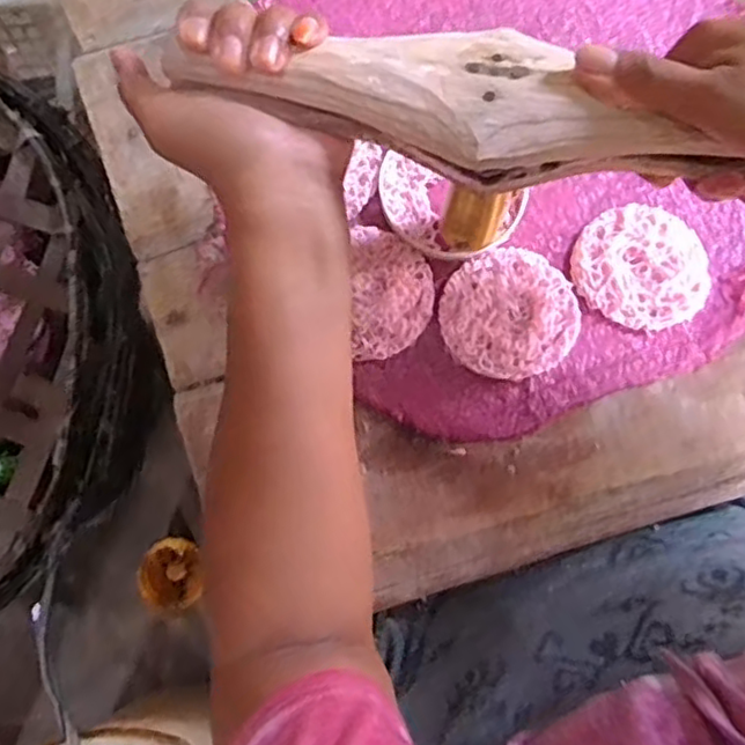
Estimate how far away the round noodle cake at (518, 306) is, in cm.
42.8
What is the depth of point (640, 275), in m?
0.430
